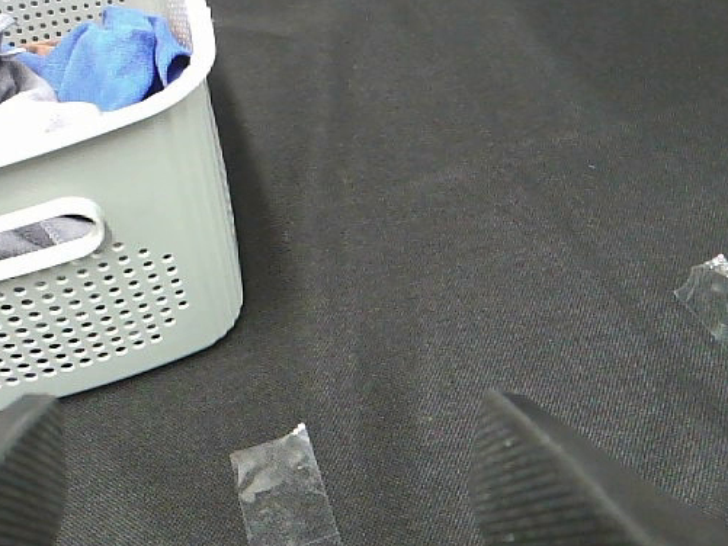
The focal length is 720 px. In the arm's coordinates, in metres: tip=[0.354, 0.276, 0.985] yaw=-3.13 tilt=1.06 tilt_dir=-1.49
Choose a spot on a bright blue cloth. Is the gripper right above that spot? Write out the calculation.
Bright blue cloth: pixel (112, 53)
Spot straight below the gripper: below the image
Offset right in the image ≈ -0.124 m
Offset up in the image ≈ 0.378 m
Image right, in the arm's axes = (cos(yaw), sin(yaw)) = (cos(-3.13), sin(-3.13)) = (-1.000, -0.012)
Image up, in the arm's axes = (-sin(yaw), cos(yaw)) = (0.012, -1.000)
Move = offset right * image right + offset up * image up = -0.124 * (-1.000, -0.012) + 0.378 * (0.012, -1.000) = (0.129, -0.377) m
Target = tip + move = (0.354, 0.276) + (0.129, -0.377) = (0.483, -0.101) m
Distance to move = sqrt(0.129^2 + (-0.377)^2) = 0.398 m
Lined up (within 0.02 m)? 0.398 >= 0.02, so no
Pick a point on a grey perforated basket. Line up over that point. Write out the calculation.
Grey perforated basket: pixel (82, 326)
Spot straight below the gripper: below the image
Offset right in the image ≈ -0.115 m
Offset up in the image ≈ 0.160 m
Image right, in the arm's axes = (cos(yaw), sin(yaw)) = (cos(-3.13), sin(-3.13)) = (-1.000, -0.012)
Image up, in the arm's axes = (-sin(yaw), cos(yaw)) = (0.012, -1.000)
Move = offset right * image right + offset up * image up = -0.115 * (-1.000, -0.012) + 0.160 * (0.012, -1.000) = (0.117, -0.159) m
Target = tip + move = (0.354, 0.276) + (0.117, -0.159) = (0.471, 0.117) m
Distance to move = sqrt(0.117^2 + (-0.159)^2) = 0.197 m
Lined up before the move (within 0.02 m)? 0.197 >= 0.02, so no
